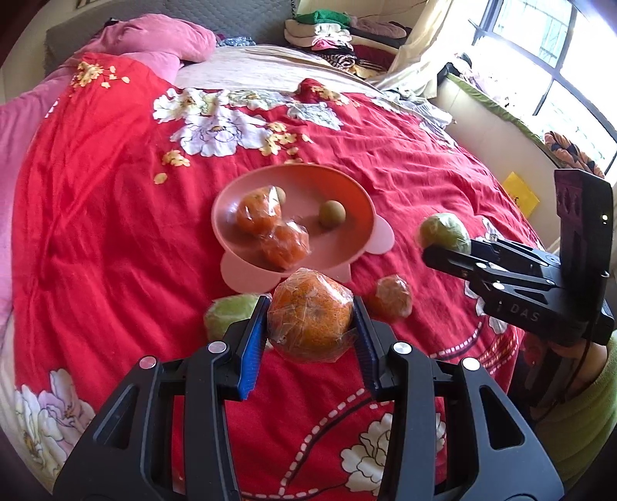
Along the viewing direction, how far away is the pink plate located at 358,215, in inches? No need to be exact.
9 in.
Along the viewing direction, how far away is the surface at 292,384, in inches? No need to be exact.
6 in.
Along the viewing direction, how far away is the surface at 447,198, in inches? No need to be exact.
13 in.
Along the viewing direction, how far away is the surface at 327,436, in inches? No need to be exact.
5 in.
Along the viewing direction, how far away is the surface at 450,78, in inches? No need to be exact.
51 in.
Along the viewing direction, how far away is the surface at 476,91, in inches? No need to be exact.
45 in.
